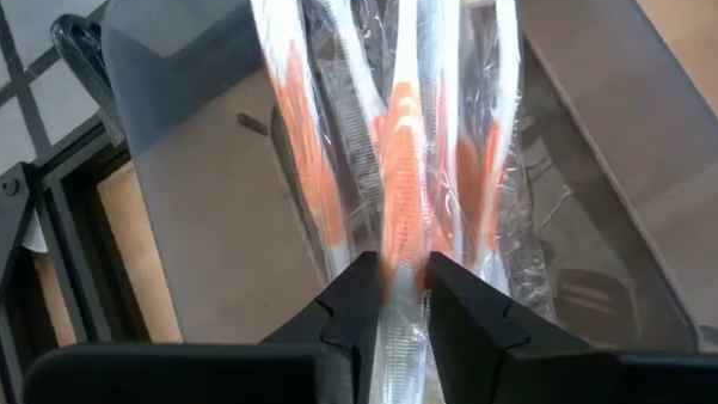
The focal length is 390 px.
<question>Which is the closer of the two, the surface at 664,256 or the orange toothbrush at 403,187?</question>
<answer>the orange toothbrush at 403,187</answer>
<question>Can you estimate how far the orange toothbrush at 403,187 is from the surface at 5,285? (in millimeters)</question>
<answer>around 222mm</answer>
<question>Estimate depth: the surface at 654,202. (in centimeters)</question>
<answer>around 14.1cm</answer>
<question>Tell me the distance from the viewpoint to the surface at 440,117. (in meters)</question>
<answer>around 0.099m</answer>
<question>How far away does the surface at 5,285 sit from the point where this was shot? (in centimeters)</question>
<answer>around 19.8cm</answer>
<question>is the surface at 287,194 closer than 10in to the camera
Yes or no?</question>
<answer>yes</answer>
